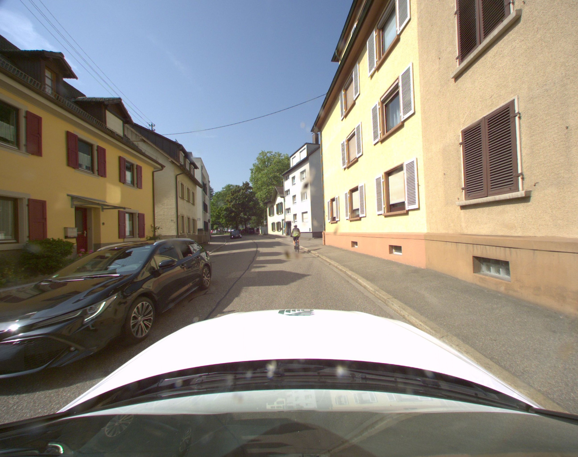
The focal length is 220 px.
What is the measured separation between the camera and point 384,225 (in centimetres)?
838

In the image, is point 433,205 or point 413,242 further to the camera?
point 413,242

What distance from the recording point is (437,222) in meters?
5.73

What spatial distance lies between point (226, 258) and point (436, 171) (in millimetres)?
10939

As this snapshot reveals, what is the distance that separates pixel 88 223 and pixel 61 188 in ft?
6.80

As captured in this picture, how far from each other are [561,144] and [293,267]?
722cm

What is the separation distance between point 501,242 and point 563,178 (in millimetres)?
1263

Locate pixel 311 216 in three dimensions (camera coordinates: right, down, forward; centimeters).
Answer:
(235, -138, 2781)

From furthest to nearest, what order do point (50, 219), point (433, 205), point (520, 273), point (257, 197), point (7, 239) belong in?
point (257, 197) → point (50, 219) → point (7, 239) → point (433, 205) → point (520, 273)

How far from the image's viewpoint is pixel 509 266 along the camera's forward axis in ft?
12.2

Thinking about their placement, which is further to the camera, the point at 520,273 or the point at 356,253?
the point at 356,253

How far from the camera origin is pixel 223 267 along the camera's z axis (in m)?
9.34

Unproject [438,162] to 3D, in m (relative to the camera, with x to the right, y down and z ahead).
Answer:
(3.75, -1.65, 5.58)

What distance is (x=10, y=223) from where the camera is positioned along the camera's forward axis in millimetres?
6459

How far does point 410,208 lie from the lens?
22.3 feet

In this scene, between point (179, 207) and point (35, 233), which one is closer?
point (35, 233)

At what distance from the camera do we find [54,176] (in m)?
7.52

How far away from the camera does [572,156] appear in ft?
9.42

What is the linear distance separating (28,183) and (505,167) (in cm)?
1226

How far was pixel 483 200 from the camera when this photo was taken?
4162mm

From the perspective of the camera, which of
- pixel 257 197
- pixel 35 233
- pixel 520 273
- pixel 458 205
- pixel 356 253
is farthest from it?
pixel 257 197

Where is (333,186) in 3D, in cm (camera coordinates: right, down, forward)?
(270, -267, 1449)

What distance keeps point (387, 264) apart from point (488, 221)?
3.45 m
